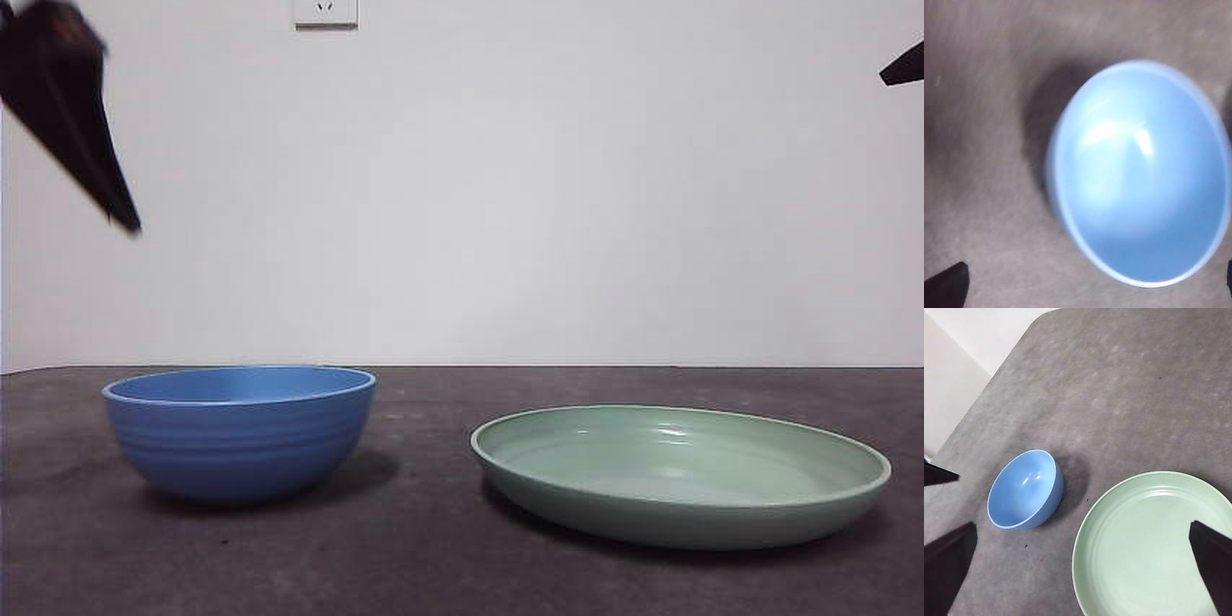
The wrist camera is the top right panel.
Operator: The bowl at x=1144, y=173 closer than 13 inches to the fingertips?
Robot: Yes.
